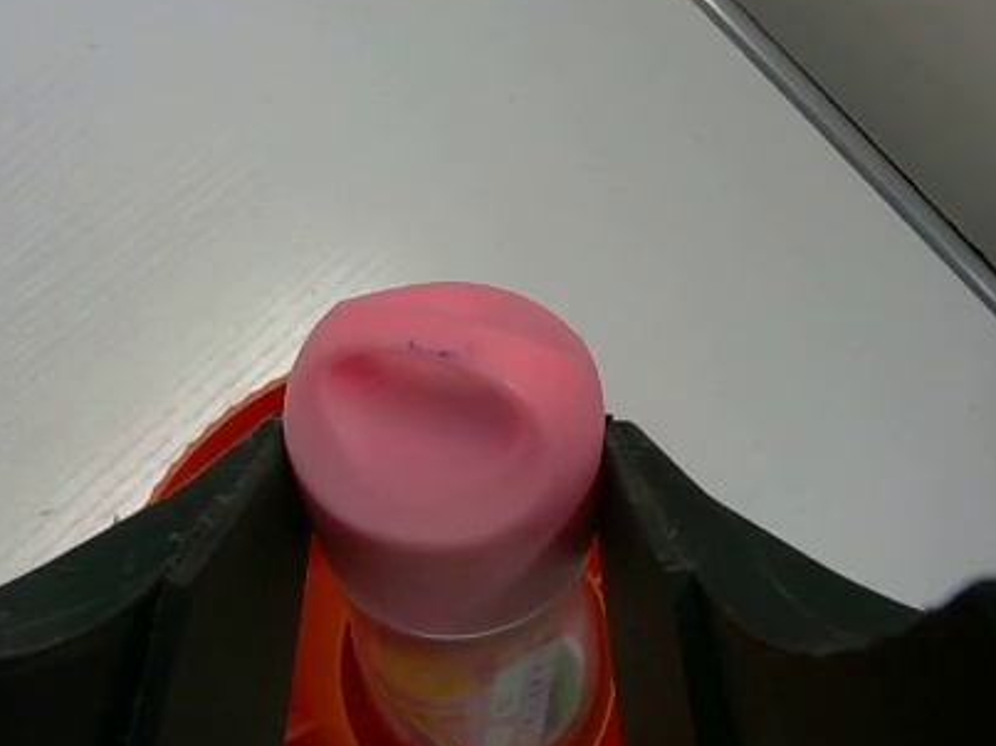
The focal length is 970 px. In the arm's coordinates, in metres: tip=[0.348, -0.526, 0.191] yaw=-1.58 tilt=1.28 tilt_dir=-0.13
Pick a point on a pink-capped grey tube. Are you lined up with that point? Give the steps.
Pink-capped grey tube: at (441, 433)
Going straight down, the gripper lands at: (454, 442)
Error right in the picture ≈ -0.009 m
Error up in the picture ≈ -0.004 m
Picture right, in the arm's axes = (cos(yaw), sin(yaw)) = (cos(-1.58), sin(-1.58)) = (-0.009, -1.000)
Picture up, in the arm's axes = (-sin(yaw), cos(yaw)) = (1.000, -0.009)
Move = error right × picture right + error up × picture up = -0.009 × (-0.009, -1.000) + (-0.004) × (1.000, -0.009) = (-0.004, 0.009) m
New position = tip + move = (0.348, -0.526) + (-0.004, 0.009) = (0.344, -0.517) m
Length of the move = √((-0.004)² + 0.009²) = 0.010 m
Lined up (within 0.02 m)? 0.010 < 0.02, so yes
